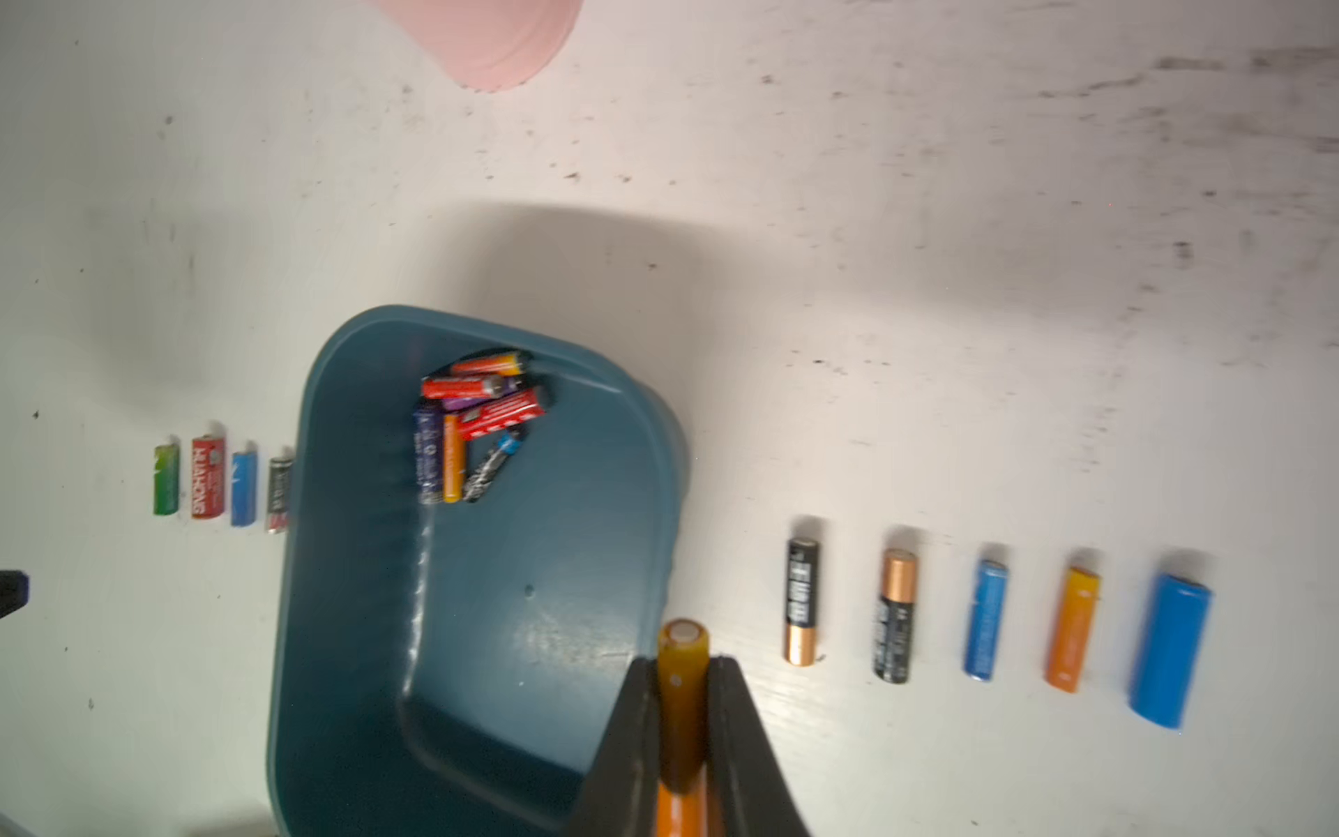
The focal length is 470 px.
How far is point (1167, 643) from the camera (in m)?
0.167
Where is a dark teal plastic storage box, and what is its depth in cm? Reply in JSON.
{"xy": [467, 623], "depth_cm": 25.1}
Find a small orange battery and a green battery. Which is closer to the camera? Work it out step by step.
Small orange battery: pixel (1081, 582), depth ≈ 17.4 cm
Green battery: pixel (169, 451), depth ≈ 30.2 cm
Depths: 17.4 < 30.2
Answer: small orange battery
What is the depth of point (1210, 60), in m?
0.163
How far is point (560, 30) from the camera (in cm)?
21.6
